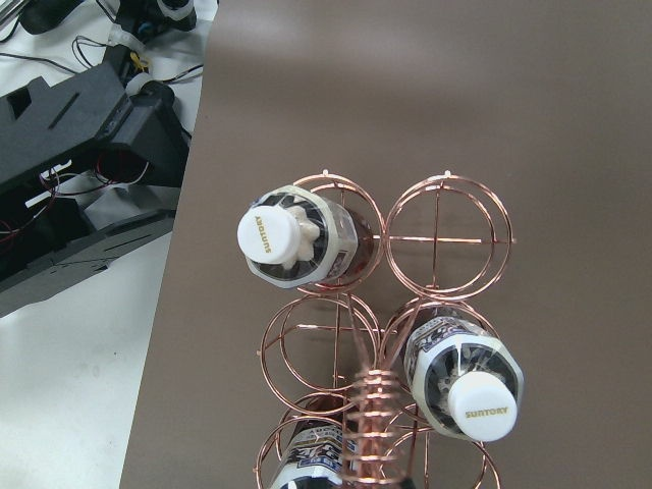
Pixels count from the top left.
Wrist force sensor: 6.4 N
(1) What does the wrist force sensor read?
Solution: The wrist force sensor reads 6.4 N.
(2) In this photo, does the spot at (473, 87) lie less than 87 centimetres from the point the shot was taken from? Write 1 for yes and 0 for no.
Solution: 1
(3) camera to the tea seen at (277, 235) distance pls
Solution: roughly 25.3 centimetres
(4) Are the camera and the spot at (638, 423) separated by more than 20 centimetres? Write 1 for yes and 0 for no.
Solution: 1
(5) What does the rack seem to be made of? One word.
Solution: Metal
(6) Which is closer to where the photo was taken from, the spot at (282, 220) or the spot at (22, 228)?
Solution: the spot at (282, 220)
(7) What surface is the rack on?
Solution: A plain brown tabletop
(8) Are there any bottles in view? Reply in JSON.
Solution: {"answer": "yes"}
